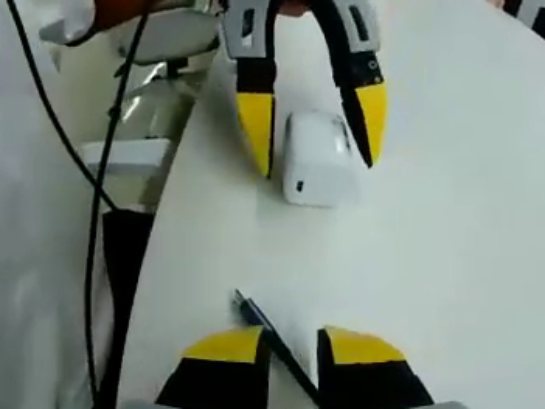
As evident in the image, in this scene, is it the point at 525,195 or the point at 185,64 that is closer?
the point at 525,195

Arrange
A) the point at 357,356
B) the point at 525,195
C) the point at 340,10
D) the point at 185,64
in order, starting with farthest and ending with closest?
the point at 185,64 > the point at 525,195 > the point at 340,10 > the point at 357,356

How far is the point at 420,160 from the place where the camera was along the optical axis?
23.0 cm

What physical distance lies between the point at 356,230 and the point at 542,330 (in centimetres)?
14.1

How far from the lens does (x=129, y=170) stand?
42.8 centimetres

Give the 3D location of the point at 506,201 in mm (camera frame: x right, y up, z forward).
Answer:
(185, 0, 212)

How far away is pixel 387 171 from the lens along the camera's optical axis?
0.218m

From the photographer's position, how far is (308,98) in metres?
0.271

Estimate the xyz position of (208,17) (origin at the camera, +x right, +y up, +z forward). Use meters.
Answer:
(-0.303, 0.844, 1.301)

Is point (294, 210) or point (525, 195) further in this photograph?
point (525, 195)

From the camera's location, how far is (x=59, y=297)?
10.20 inches

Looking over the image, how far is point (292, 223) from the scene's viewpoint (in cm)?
18.2

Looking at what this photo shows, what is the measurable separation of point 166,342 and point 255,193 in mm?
99

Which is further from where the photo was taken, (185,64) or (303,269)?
(185,64)

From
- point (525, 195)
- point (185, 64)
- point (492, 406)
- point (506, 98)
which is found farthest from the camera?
point (185, 64)

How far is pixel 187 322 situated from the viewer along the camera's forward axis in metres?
0.139

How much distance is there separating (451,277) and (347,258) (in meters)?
0.064

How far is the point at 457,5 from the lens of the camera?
2.717ft

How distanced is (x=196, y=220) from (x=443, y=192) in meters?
0.167

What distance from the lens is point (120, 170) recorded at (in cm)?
43.0

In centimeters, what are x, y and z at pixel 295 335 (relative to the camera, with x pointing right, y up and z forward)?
(1.0, -5.9, 14.0)

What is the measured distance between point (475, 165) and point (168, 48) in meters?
1.156

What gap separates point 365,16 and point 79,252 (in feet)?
1.056
